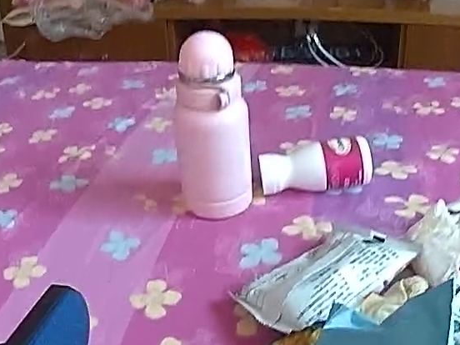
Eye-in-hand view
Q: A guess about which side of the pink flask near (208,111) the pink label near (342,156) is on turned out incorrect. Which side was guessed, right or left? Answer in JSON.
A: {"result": "left"}
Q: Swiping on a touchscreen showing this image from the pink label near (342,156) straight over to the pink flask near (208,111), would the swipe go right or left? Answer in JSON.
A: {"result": "left"}
